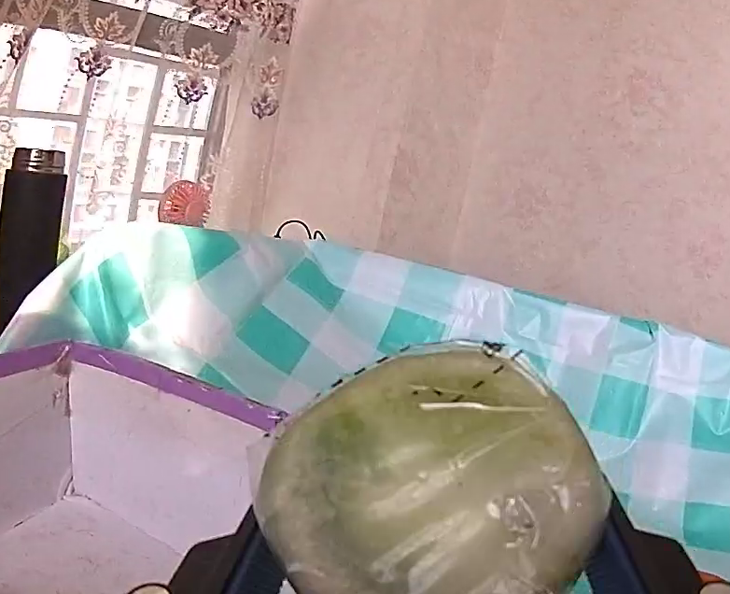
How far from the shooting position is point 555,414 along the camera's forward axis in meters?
0.102

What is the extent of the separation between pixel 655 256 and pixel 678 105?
28.2 centimetres

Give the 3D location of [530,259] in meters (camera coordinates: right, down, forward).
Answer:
(0.320, -0.076, 1.087)

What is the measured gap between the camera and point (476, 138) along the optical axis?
115.6 centimetres

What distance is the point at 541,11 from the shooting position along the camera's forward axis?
3.443ft

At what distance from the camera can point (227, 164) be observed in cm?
129.8

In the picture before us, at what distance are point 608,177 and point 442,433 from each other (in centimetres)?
100.4

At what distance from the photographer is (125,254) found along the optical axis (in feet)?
1.306

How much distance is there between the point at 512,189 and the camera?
43.77 inches

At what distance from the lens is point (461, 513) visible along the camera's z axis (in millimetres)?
91

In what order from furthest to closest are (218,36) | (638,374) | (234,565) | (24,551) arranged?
(218,36)
(638,374)
(24,551)
(234,565)

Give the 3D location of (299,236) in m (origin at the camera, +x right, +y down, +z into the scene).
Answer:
(-0.132, -0.120, 1.143)

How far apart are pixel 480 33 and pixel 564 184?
0.360 metres

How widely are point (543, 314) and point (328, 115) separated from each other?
28.44 inches

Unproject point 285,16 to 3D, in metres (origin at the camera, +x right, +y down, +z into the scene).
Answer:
(-0.187, -0.609, 1.143)

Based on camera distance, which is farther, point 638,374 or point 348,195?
point 348,195

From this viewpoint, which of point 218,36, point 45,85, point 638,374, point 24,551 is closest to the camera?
point 24,551

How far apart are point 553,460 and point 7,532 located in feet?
1.197

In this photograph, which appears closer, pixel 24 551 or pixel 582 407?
pixel 24 551

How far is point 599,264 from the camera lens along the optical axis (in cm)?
99.1

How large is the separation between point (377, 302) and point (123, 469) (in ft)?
1.094

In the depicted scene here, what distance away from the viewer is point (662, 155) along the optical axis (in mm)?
903

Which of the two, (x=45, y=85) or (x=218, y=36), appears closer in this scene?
(x=45, y=85)
